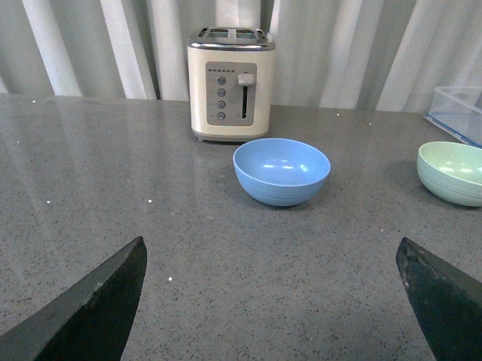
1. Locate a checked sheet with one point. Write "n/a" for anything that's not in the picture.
n/a
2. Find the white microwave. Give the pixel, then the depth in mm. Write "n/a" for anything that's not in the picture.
n/a
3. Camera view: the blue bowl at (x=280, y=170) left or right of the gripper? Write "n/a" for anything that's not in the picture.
Right
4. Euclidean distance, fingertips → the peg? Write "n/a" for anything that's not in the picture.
n/a
